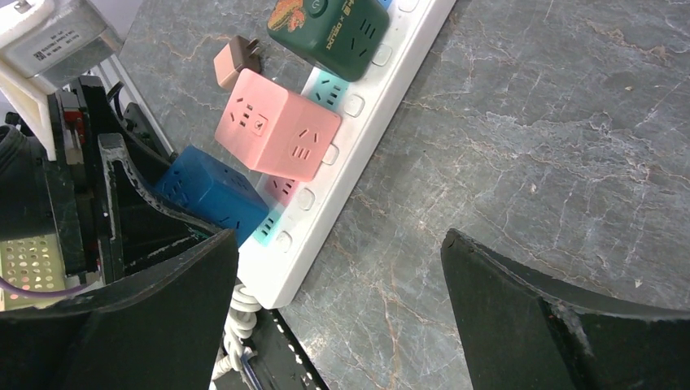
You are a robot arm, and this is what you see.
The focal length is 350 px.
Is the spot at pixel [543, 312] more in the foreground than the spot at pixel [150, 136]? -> Yep.
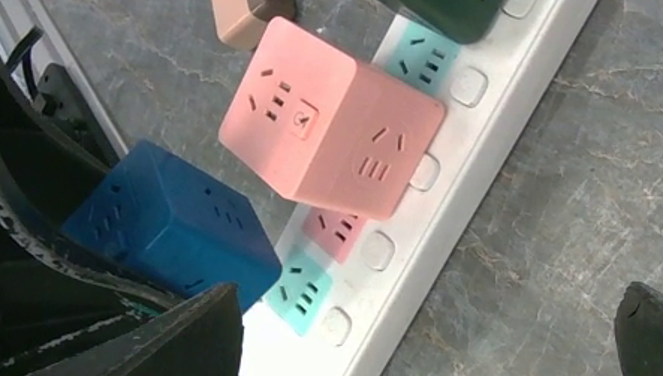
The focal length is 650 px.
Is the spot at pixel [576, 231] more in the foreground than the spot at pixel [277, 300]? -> Yep.
